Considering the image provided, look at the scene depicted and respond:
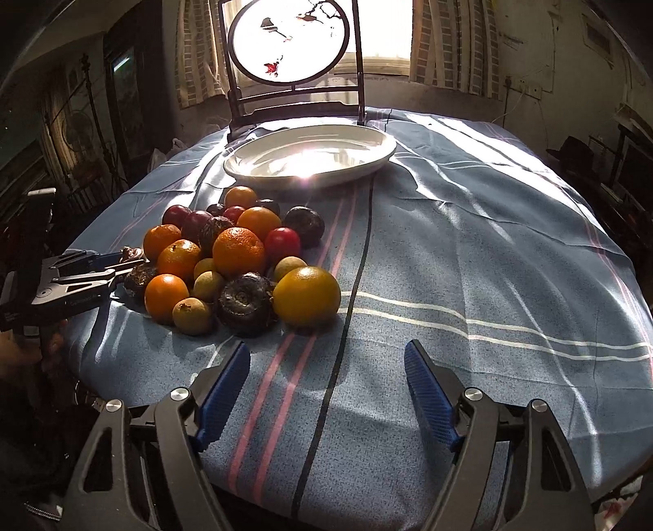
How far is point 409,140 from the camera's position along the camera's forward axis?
436mm

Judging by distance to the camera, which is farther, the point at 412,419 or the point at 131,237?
the point at 131,237

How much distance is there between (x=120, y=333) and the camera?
0.136m

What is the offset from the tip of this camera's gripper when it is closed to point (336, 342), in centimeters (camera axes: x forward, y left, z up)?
(1.5, -0.4, -0.1)

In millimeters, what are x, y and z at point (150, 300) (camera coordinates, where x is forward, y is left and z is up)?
(152, 131, -16)

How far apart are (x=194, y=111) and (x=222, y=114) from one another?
0.768ft

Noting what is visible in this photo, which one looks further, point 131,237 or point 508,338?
point 131,237

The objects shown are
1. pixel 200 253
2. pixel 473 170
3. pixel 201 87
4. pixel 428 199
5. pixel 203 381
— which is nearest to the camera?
pixel 203 381

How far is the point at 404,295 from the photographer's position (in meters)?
0.166

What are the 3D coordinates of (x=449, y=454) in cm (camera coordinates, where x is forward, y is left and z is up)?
(8.5, -5.6, -8.1)

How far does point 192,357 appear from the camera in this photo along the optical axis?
0.134 metres

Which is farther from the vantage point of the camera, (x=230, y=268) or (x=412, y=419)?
(x=230, y=268)

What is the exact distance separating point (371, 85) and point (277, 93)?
739 millimetres

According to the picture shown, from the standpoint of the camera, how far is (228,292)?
158 mm

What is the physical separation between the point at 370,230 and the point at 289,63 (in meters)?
0.557

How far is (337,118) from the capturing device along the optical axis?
62.1cm

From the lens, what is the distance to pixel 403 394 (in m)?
0.113

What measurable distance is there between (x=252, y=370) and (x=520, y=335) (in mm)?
173

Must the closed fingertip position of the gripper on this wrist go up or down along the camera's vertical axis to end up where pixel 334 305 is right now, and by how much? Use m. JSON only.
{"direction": "up", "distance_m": 0.020}

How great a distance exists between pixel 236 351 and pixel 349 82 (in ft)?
4.441

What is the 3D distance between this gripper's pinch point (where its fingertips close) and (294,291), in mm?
38

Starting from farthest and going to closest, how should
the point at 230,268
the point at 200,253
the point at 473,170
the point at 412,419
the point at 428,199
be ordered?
the point at 473,170 > the point at 428,199 > the point at 200,253 > the point at 230,268 > the point at 412,419

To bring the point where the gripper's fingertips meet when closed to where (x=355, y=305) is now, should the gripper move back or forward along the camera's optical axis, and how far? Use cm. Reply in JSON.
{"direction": "forward", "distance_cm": 3.3}

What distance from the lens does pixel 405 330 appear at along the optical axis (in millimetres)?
144

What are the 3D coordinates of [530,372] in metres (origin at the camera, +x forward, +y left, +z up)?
(0.109, -0.124, -0.058)

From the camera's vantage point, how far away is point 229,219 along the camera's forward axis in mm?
211

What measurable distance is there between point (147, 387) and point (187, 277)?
9.7 centimetres
